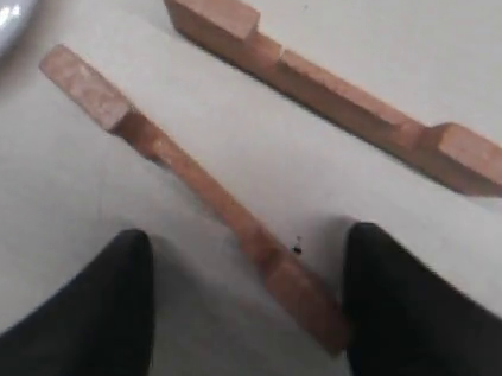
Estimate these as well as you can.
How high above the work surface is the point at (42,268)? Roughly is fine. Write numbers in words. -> zero centimetres
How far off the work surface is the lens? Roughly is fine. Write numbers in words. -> thirteen centimetres
